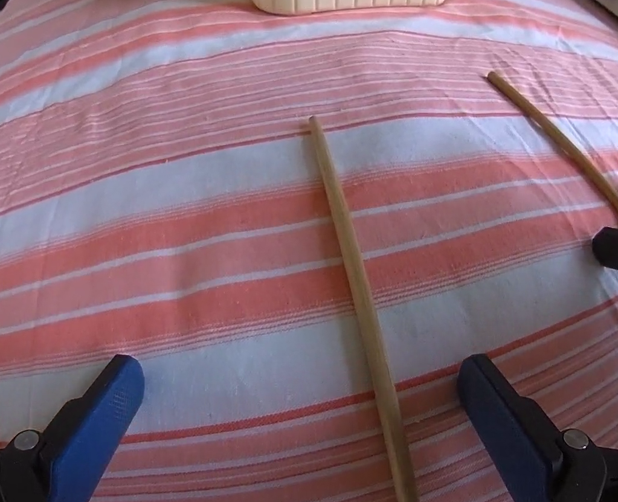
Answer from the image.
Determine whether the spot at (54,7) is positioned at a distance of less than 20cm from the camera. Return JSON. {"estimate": false}
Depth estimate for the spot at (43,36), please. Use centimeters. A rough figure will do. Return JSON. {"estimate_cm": 23}
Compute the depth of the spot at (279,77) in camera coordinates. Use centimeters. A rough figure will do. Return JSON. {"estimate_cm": 18}
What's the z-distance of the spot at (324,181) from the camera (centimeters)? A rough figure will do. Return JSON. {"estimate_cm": 14}
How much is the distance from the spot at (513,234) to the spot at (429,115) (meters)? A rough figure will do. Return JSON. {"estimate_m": 0.07}
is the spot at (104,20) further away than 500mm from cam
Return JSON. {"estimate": false}
